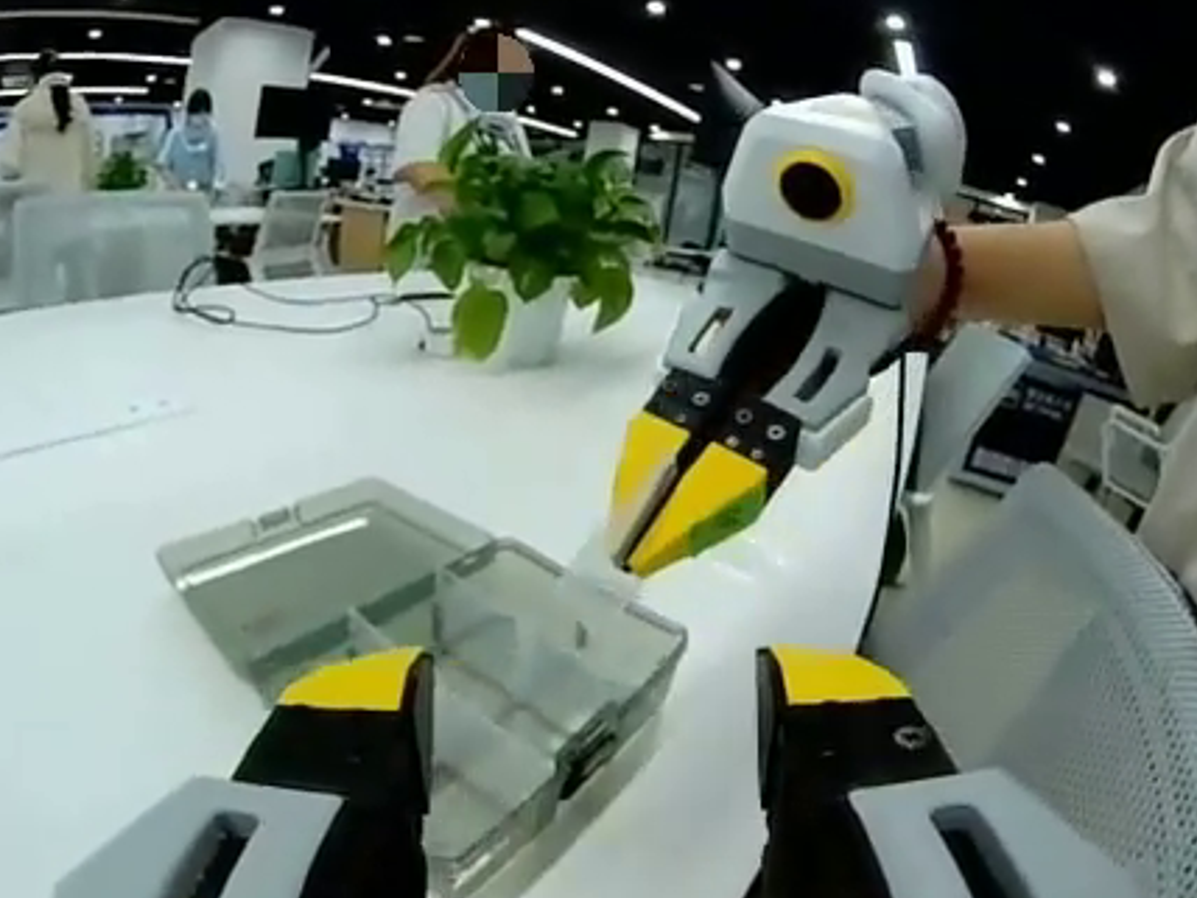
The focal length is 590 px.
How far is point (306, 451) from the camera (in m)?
0.454
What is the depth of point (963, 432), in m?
1.166
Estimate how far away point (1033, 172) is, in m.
4.458
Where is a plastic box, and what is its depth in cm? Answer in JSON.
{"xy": [555, 664], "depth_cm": 23.5}
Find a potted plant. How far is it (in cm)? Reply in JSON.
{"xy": [541, 236], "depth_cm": 70.3}
